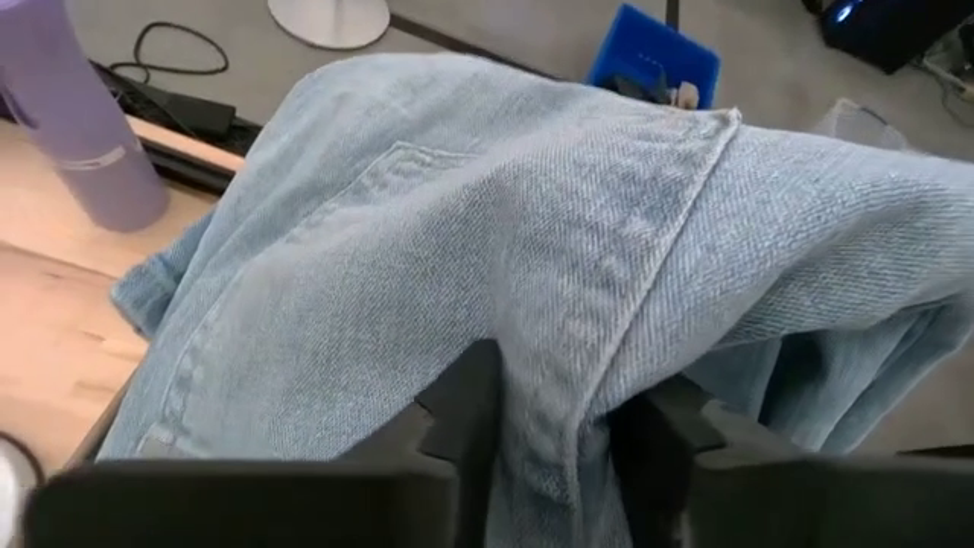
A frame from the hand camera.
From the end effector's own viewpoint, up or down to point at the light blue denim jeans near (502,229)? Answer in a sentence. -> That's a move up.
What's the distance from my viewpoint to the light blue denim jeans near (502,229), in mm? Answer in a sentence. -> It's roughly 105 millimeters from the lens.
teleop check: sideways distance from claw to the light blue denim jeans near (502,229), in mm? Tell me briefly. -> Looks like 8 millimeters left.
